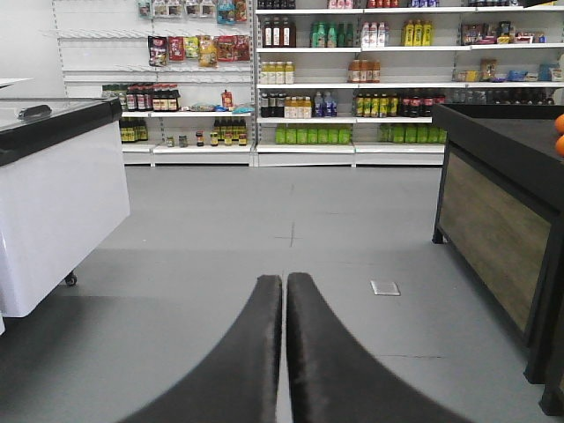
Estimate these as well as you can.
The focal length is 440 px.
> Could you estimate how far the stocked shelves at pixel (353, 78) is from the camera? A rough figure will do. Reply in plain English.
It's 3.8m away.
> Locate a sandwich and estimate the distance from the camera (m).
There isn't a sandwich in this view.
